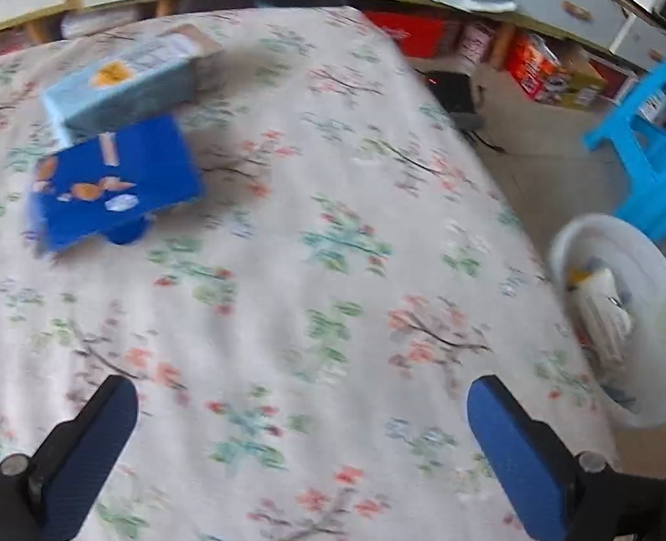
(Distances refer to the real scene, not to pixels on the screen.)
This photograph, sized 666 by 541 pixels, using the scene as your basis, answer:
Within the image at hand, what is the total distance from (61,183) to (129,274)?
0.066 metres

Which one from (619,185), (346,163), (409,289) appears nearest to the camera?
(409,289)

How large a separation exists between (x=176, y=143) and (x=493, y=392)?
0.640 feet

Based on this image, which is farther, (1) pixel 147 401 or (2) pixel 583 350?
(2) pixel 583 350

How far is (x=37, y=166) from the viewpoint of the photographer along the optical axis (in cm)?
17.6

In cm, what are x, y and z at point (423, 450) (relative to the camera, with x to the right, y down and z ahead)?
(4.3, 8.3, 16.8)

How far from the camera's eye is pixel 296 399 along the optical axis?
0.558 feet

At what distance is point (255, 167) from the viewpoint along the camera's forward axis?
0.742ft

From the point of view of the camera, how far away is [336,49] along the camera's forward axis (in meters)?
0.301

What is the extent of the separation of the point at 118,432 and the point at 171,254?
0.389 ft

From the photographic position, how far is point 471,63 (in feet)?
3.166

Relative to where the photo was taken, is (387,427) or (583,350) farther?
(583,350)

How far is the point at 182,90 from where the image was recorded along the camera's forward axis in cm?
22.8

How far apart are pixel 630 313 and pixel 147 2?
36.36 inches

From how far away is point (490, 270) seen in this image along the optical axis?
0.223m

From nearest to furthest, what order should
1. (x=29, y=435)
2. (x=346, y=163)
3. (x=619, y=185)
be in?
(x=29, y=435) < (x=346, y=163) < (x=619, y=185)

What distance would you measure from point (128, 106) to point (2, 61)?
204 millimetres

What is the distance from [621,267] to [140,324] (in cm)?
41.3

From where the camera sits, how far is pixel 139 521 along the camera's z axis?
12.9 cm

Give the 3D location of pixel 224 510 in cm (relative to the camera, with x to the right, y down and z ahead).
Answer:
(-4.3, 10.1, 14.0)

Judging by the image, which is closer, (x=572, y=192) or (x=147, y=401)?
(x=147, y=401)

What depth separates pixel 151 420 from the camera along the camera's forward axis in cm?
15.2

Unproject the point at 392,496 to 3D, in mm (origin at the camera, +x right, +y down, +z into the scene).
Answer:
(28, 100, 155)
